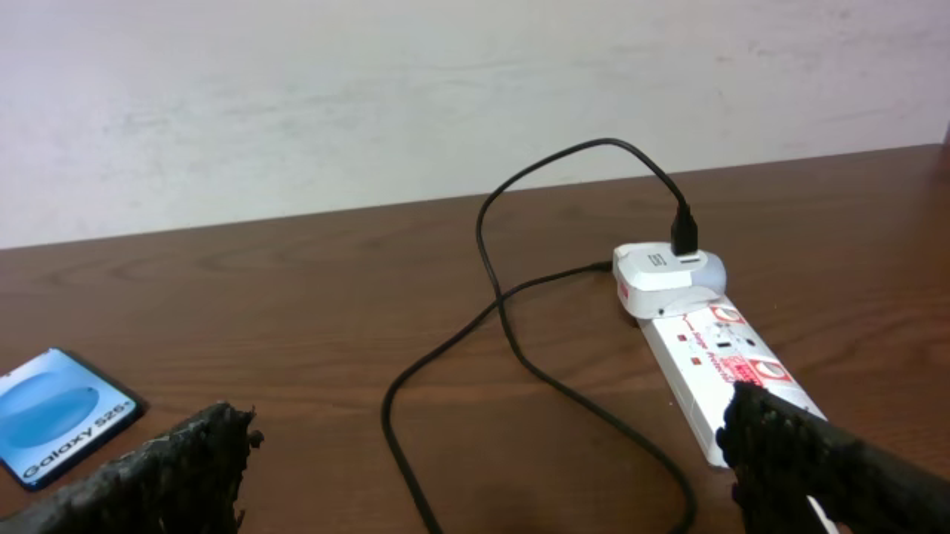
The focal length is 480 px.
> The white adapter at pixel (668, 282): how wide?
Something like 0.070 metres.
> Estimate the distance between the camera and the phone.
Estimated at 0.348 metres.
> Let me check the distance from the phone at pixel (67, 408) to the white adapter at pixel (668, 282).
They're about 0.437 metres apart.
